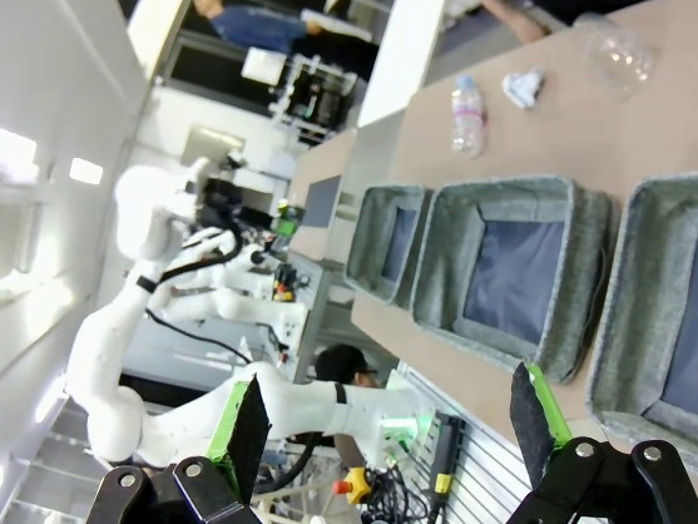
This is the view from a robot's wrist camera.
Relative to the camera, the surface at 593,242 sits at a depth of 0.44 metres.
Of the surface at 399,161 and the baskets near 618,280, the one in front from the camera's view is the baskets near 618,280.
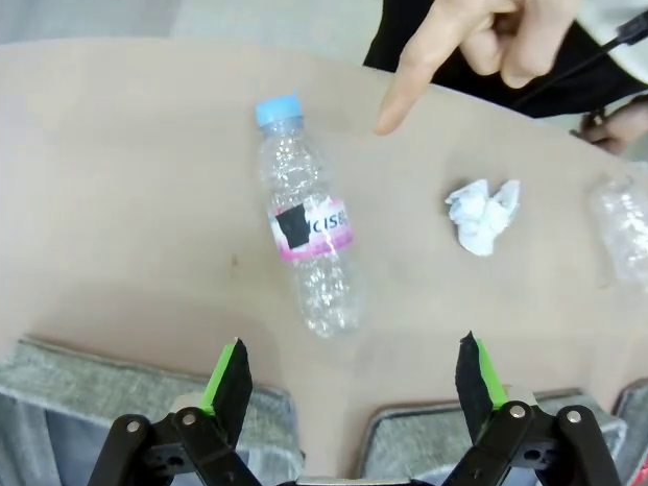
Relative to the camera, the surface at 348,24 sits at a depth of 1.09 metres.
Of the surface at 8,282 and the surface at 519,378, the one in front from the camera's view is the surface at 8,282.
